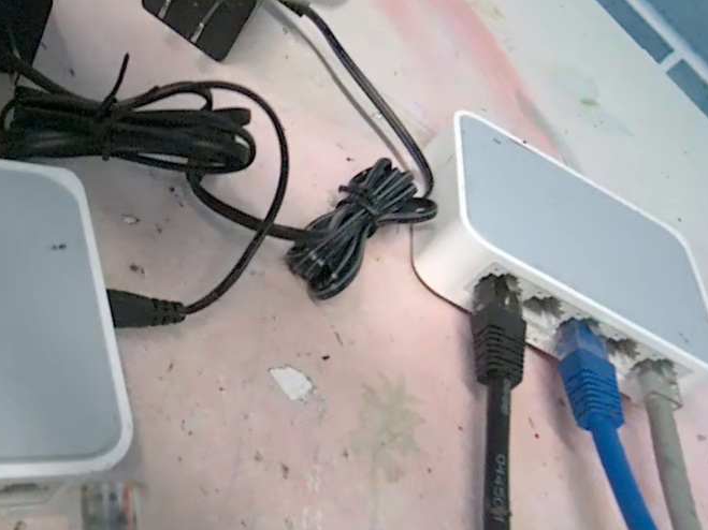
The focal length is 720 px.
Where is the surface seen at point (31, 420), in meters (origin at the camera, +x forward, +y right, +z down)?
(0.119, -0.056, 0.026)

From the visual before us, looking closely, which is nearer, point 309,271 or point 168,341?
point 168,341

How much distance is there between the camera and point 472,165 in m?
0.271

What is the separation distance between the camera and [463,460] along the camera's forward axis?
223 mm

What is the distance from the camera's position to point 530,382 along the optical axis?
10.44 inches

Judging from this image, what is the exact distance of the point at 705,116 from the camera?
0.562 m

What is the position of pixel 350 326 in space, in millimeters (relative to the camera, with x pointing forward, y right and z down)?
(225, -3, 18)

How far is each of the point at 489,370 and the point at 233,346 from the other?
7.9cm

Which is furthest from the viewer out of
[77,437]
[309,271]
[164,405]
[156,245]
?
[309,271]

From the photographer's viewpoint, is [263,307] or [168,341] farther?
[263,307]

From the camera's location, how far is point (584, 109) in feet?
1.406

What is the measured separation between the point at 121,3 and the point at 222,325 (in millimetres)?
121

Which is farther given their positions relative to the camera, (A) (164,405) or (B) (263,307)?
(B) (263,307)

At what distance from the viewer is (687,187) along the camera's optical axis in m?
0.445

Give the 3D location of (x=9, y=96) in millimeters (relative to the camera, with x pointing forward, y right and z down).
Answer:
(191, -95, -45)

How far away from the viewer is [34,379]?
124 mm

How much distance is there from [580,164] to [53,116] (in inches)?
10.63

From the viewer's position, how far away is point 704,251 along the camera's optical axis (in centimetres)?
41.0

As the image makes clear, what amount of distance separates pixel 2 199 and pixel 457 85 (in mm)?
256

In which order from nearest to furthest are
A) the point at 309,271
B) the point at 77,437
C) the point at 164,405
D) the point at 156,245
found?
the point at 77,437, the point at 164,405, the point at 156,245, the point at 309,271

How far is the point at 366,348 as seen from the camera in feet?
0.737
